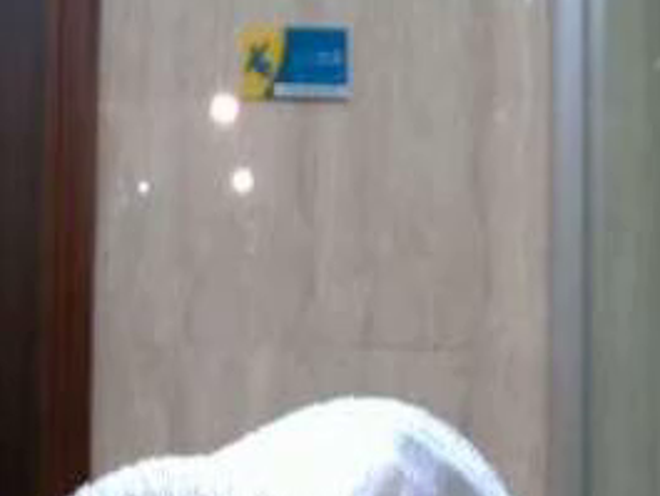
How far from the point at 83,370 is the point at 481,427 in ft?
1.457

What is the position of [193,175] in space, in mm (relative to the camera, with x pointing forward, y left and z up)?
(913, 156, 60)

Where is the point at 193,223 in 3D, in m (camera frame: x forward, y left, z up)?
(0.907, 0.155, 0.020)

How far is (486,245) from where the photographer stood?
3.040 feet

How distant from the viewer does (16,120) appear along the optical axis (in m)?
1.003

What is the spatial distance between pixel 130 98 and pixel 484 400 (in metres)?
0.472

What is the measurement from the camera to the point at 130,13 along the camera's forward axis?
92.8cm

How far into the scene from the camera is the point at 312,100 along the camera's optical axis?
0.932m

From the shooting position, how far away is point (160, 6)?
3.057ft

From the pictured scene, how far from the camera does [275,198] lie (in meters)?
0.917

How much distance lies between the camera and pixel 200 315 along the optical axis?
896 mm

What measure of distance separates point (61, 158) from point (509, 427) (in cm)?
54.8

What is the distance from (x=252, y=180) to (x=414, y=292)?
0.205m

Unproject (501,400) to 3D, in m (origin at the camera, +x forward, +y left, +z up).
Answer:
(0.909, -0.191, -0.129)

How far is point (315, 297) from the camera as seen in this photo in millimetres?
907

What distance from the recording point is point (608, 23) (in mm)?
940

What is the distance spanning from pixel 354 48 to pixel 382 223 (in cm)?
15.2

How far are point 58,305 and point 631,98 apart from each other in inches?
25.76
